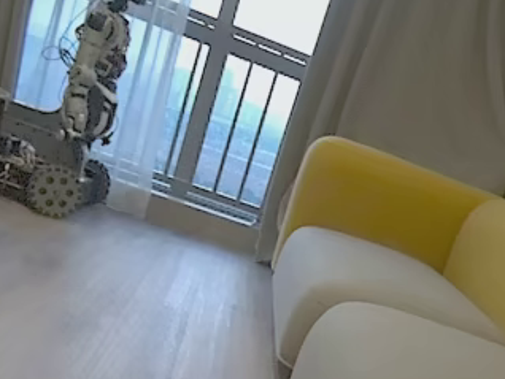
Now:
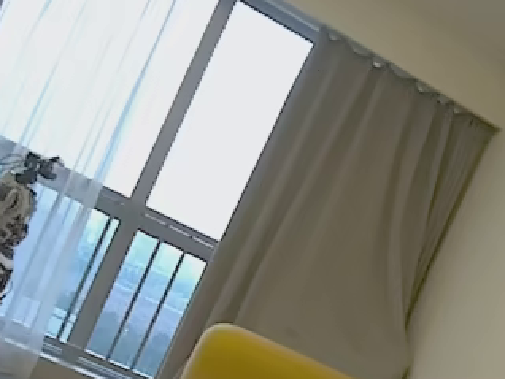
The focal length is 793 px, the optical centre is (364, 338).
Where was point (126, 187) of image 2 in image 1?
[212, 8]
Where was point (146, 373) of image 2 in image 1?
[253, 202]
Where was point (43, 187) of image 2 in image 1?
[134, 16]
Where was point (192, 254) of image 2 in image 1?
[285, 74]
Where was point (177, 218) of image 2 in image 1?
[266, 35]
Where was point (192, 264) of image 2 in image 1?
[286, 84]
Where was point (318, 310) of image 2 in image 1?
[417, 116]
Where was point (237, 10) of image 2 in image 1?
out of view
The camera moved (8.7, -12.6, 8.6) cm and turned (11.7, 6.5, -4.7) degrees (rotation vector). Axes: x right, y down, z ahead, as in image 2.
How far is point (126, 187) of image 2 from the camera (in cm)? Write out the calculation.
Same point in image 1: (212, 8)
Lens distortion: small
Corrected for the turn = (212, 8) rotated by (-11.7, -6.5, 4.7) degrees = (149, 165)
Disparity in x = 149 - 126 = 23 px
Pixels from centre = 149 - 364 = -215 px
Depth = (focal length * move right - pixels from centre * move ahead) / disparity = (793 * 8.7 - (-215) * 8.6) / 23 = (6899.1 - (-1849)) / 23 = 8748.1 / 23 = 380.4 cm
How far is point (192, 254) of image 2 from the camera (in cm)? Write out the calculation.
Same point in image 1: (285, 74)
Lens distortion: small
Corrected for the turn = (285, 74) rotated by (-11.7, -6.5, 4.7) degrees = (213, 233)
Disparity in x = 213 - 192 = 21 px
Pixels from centre = 213 - 364 = -151 px
Depth = (focal length * move right - pixels from centre * move ahead) / disparity = (793 * 8.7 - (-151) * 8.6) / 21 = (6899.1 - (-1298.6)) / 21 = 8197.7 / 21 = 390.4 cm
